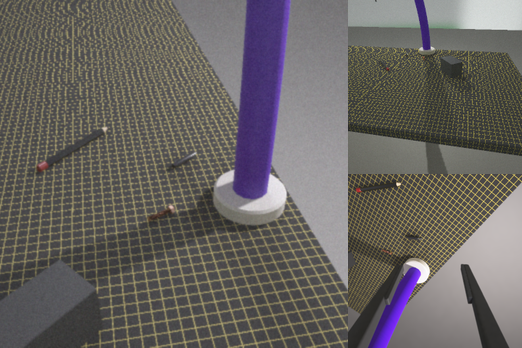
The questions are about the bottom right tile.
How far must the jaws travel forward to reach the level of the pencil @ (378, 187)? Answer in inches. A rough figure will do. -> Approximately 11 in.
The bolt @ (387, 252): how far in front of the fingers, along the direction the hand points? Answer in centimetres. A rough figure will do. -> Approximately 29 cm.
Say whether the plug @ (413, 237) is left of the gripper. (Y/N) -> Y.
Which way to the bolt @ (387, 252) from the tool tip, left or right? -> Left.
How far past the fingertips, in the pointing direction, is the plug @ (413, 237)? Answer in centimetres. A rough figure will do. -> Approximately 27 cm.
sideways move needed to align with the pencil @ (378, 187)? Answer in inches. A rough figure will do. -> 6 in to the left.
